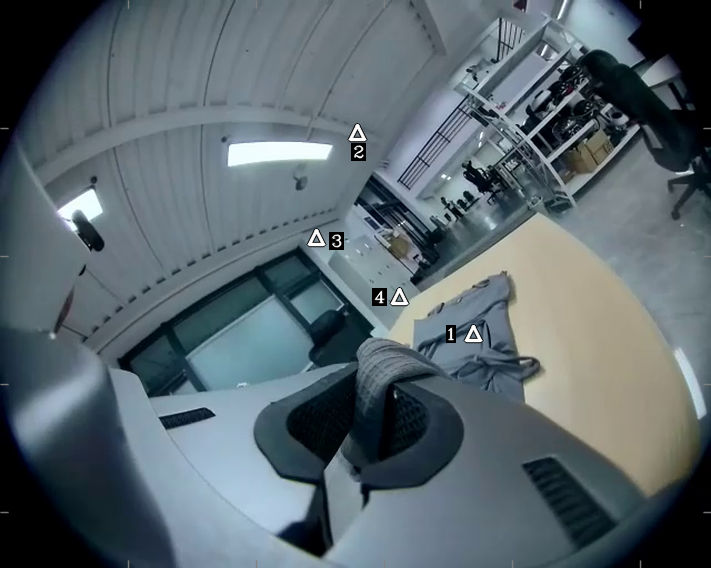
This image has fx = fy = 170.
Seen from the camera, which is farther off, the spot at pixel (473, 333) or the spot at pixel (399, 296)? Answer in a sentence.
I think the spot at pixel (399, 296).

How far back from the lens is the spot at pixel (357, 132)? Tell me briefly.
Somewhere near 1.86 m.

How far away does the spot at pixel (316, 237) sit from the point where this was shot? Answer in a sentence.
It's roughly 3.13 m from the lens.

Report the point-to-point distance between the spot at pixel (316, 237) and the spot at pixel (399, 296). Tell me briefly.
1.92 m

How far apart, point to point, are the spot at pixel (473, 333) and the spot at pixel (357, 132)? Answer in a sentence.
The distance is about 2.70 m.

